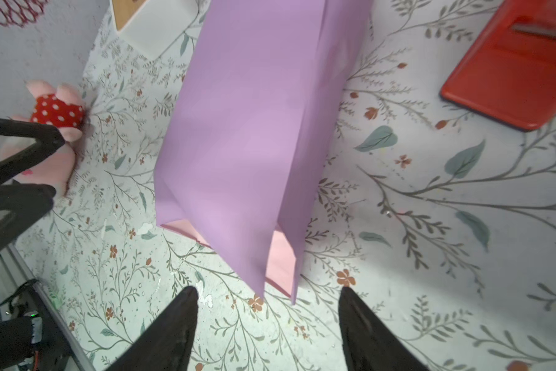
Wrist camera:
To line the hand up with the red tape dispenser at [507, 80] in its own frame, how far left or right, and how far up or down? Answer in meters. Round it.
0.15 m right / 0.08 m up.
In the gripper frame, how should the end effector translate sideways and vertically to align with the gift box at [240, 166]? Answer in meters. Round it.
0.02 m left / 0.03 m up.
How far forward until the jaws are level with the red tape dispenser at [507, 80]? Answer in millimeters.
80 mm.
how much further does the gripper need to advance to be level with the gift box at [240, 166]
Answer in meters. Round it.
0.07 m.
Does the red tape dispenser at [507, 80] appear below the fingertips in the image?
No.
